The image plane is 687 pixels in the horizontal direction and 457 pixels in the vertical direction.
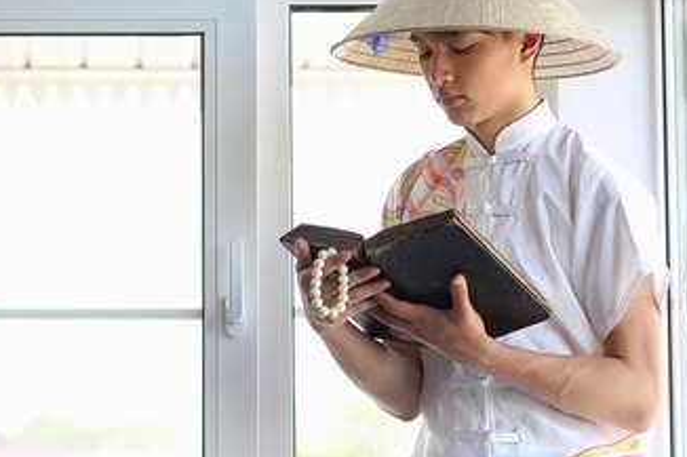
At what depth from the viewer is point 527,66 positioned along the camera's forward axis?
11.2 feet

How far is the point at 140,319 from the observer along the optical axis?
3.88m

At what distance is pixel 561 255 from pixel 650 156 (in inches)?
22.4

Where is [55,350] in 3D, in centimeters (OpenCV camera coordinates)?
(-54, 23, 390)

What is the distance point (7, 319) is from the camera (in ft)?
12.7

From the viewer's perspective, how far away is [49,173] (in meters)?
3.96

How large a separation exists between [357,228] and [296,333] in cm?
23

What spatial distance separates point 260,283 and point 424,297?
2.40 feet

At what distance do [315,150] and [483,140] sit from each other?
609mm

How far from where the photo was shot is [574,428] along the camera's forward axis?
127 inches

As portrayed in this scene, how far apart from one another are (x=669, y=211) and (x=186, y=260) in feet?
2.91

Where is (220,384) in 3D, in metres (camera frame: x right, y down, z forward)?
(-0.23, 0.29, 3.82)

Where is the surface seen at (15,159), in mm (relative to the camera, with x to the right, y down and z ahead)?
(-618, -131, 3938)

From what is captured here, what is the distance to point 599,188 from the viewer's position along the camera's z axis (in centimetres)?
326

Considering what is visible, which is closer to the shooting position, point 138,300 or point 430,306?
point 430,306

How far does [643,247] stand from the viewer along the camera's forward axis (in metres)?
3.22

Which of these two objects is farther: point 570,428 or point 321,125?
point 321,125

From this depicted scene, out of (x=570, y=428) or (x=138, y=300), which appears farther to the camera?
(x=138, y=300)

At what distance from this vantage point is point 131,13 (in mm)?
3893

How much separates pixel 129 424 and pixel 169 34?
28.8 inches

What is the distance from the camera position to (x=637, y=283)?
10.5 feet
